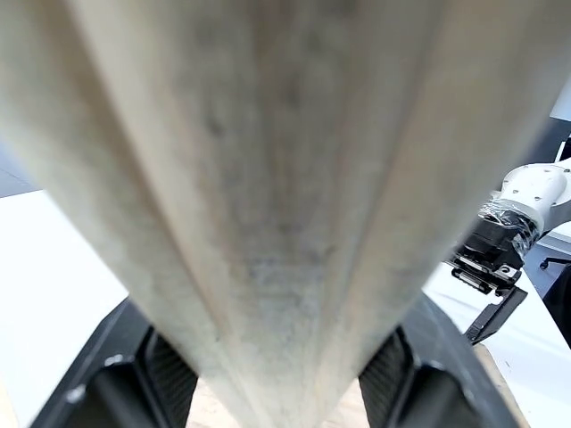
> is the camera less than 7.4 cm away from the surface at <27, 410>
No.
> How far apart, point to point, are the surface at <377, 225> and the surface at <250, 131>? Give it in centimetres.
~2.4 cm.
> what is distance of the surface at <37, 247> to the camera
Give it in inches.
~11.2 in.
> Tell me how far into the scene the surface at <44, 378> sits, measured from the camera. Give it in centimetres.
~17.8 cm.
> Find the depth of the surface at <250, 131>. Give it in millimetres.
~34 mm.
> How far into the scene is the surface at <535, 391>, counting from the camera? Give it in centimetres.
~25.1 cm.
